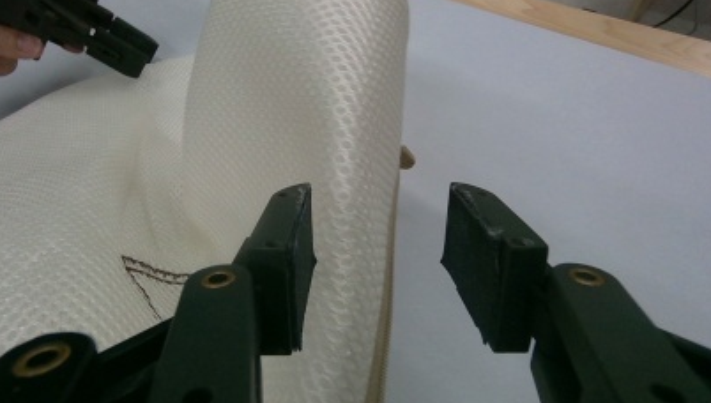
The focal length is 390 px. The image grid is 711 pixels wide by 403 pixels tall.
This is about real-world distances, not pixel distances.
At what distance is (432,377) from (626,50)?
12.40 inches

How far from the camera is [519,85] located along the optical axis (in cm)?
28.7

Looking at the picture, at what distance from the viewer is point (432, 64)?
319 millimetres

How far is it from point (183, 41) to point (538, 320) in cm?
44.3

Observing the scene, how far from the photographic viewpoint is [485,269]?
8.1 centimetres

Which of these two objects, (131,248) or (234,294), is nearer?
(234,294)

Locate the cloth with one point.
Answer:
[294,98]

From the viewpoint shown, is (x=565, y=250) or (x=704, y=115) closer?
(x=565, y=250)

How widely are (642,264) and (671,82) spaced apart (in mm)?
150

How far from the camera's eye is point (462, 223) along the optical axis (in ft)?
0.30

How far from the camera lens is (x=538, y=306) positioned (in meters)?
0.07

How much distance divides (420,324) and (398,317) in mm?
12

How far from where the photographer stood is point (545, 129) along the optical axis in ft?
0.85

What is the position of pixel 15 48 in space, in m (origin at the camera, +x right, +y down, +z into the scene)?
(-0.253, -0.113, 0.286)

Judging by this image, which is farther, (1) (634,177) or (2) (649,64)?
(2) (649,64)

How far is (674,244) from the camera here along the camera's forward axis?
201mm

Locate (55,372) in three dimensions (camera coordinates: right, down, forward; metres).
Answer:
(-0.041, 0.024, 0.053)

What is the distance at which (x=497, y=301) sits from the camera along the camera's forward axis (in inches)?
3.01
